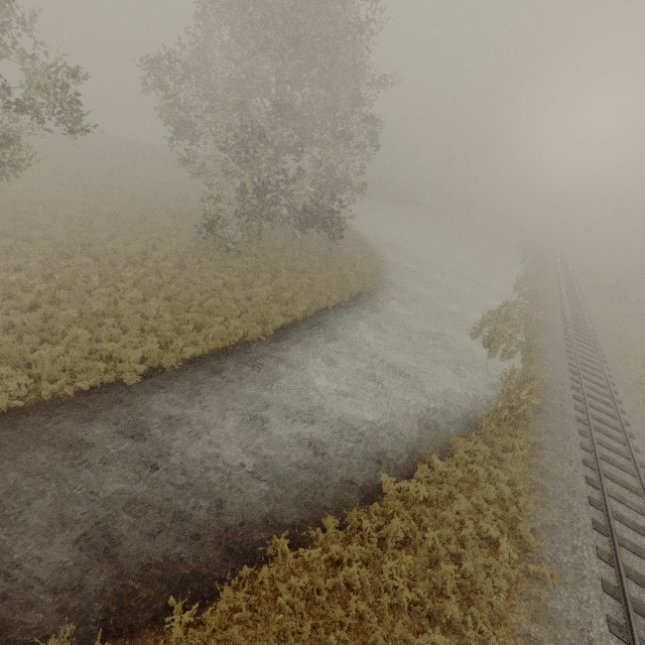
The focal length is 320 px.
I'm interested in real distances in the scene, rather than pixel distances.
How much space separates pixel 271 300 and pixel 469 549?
13760 millimetres

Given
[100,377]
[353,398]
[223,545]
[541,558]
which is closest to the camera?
[223,545]

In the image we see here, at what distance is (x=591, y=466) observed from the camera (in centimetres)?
1242

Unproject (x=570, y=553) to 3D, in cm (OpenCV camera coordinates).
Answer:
(726, 676, 942)

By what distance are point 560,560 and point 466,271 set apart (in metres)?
28.9

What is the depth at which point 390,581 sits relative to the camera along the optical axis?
7.84m

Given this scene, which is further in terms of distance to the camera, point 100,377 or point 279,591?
point 100,377

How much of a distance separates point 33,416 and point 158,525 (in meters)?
5.19

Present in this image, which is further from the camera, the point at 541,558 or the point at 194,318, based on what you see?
the point at 194,318

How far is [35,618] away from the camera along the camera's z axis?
6.23 meters

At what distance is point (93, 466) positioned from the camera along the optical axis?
8.82 metres

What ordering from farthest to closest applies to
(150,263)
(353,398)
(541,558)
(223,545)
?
(150,263) > (353,398) > (541,558) > (223,545)

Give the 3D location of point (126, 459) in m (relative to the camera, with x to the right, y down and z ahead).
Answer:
(-5.60, 3.90, 9.21)

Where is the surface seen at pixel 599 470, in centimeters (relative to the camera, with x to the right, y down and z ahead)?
(1042, 556, 1215)

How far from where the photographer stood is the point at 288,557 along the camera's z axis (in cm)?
784

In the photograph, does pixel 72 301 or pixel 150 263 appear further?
pixel 150 263

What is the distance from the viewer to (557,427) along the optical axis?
14.3 m

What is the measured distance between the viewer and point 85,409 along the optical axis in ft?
33.2

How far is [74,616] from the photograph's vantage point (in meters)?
6.38

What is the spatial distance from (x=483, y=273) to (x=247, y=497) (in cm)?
3412

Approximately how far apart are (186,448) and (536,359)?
20.0 meters

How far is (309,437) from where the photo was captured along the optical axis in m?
11.4
